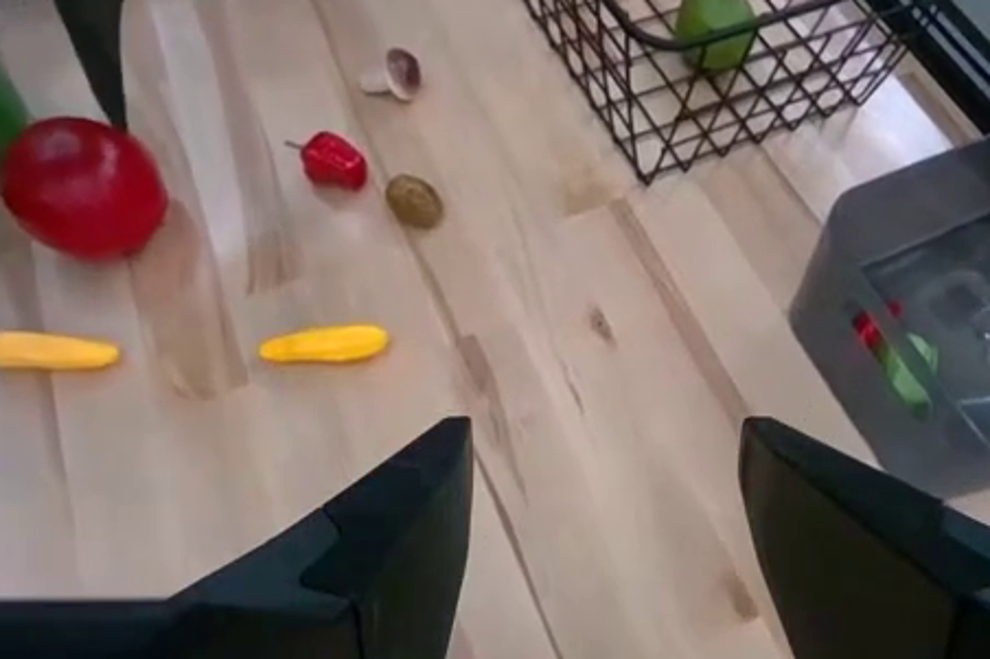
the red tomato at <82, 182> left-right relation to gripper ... left
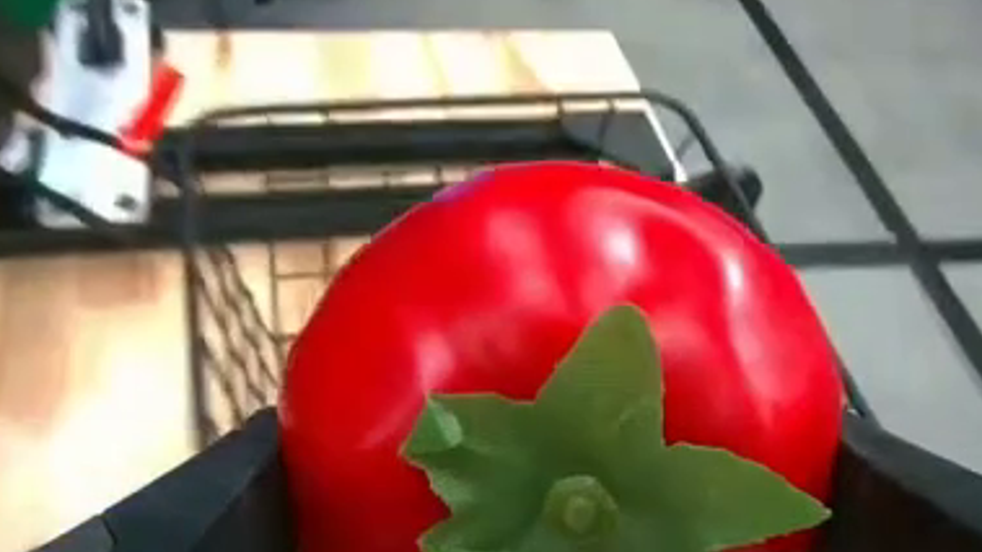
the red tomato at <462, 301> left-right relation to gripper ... left
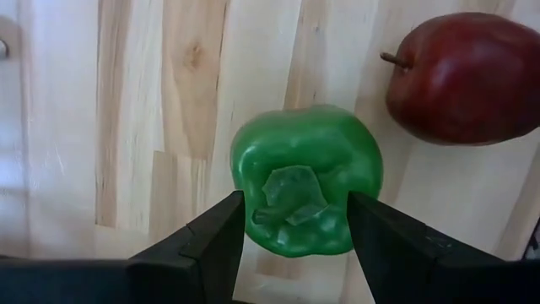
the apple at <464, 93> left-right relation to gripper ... right
